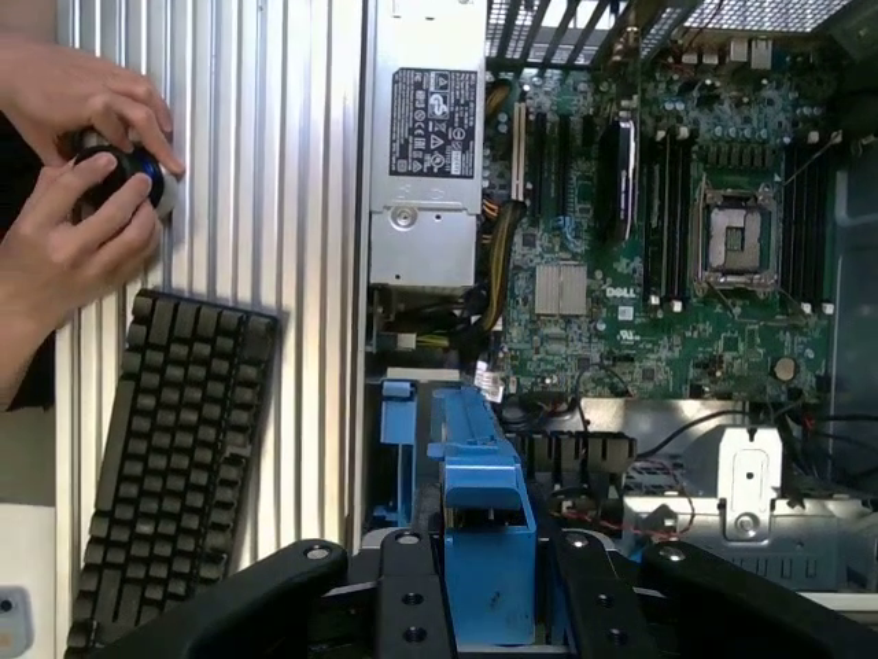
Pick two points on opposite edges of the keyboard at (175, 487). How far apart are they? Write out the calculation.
Actual size ≈ 12.1 cm
Endpoints: (100, 472), (241, 500)
Size in the image = √((241 - 100)² + (500 - 472)²) = 144 px
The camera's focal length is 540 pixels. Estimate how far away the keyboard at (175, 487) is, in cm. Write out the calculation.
Depth = focal length · actual size / size in the image = 540 · 12.1 / 144 = 45.4 cm
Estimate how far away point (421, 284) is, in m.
0.325
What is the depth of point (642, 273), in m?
0.476
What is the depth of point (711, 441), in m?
0.411
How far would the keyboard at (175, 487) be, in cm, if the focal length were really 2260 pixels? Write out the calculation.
Depth = focal length · actual size / size in the image = 2260 · 12.1 / 144 = 189.9 cm
